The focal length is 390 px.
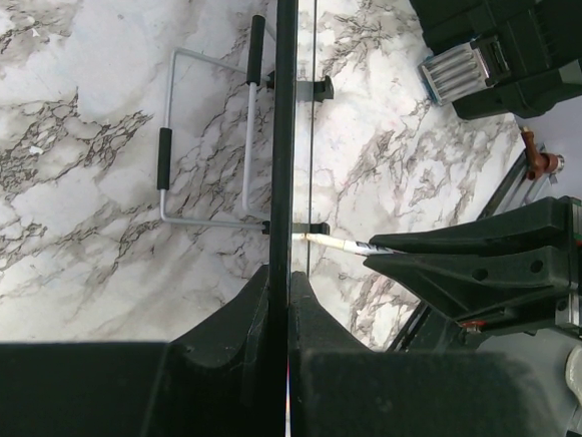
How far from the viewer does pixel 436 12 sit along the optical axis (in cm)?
51.7

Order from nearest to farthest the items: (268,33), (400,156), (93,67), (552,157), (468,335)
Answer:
(93,67)
(268,33)
(400,156)
(468,335)
(552,157)

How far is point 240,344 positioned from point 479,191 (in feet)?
2.07

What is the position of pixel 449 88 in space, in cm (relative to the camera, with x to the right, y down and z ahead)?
(21.7, -17.7, 53.6)

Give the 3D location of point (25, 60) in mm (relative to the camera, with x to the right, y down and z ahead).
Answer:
(-193, -114, 288)

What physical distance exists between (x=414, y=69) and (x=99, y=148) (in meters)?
0.42

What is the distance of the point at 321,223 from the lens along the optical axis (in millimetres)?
437

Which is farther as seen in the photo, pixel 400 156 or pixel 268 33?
pixel 400 156

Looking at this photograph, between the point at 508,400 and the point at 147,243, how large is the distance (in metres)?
0.33

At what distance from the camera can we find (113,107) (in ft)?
1.05

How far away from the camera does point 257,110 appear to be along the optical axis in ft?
1.30

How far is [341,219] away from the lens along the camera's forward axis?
454 mm

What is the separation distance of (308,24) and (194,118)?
0.18 meters

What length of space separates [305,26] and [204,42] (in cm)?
12.2

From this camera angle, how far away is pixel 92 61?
31.3 centimetres

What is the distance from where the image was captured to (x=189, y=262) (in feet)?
1.15

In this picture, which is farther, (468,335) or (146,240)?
(468,335)

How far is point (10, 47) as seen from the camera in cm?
28.3

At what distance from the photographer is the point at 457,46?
0.50 metres

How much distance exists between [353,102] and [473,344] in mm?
411

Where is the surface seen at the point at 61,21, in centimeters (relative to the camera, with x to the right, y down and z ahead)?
(-17.4, -14.9, 30.2)

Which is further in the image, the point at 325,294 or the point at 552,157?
the point at 552,157

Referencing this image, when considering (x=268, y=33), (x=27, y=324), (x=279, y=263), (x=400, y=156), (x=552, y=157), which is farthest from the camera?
(x=552, y=157)
